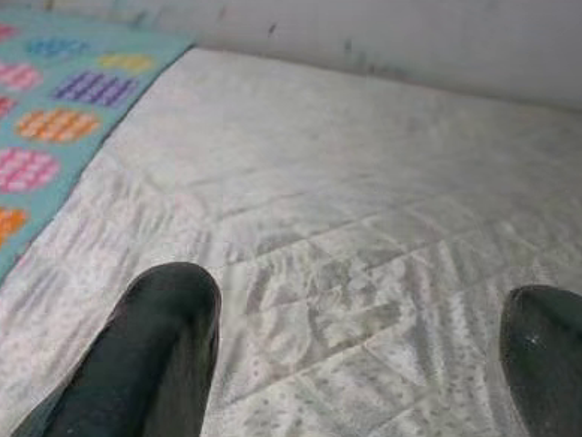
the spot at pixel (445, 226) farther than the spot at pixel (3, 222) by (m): 0.127
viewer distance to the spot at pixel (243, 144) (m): 1.060
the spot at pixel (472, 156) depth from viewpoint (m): 1.158
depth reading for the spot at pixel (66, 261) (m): 0.717
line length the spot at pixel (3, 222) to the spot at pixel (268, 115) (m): 0.556
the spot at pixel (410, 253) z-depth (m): 0.823
